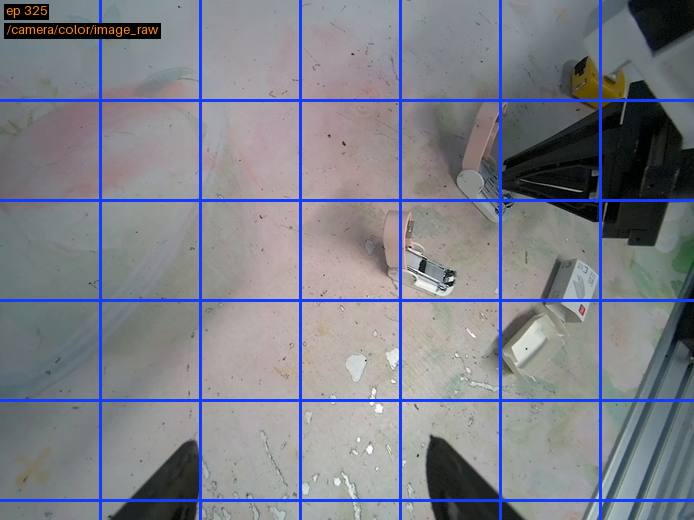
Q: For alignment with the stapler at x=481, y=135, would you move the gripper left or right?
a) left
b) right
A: b
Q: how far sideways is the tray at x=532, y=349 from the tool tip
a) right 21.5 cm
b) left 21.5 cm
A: a
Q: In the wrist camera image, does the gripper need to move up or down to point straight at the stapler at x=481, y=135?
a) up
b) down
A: a
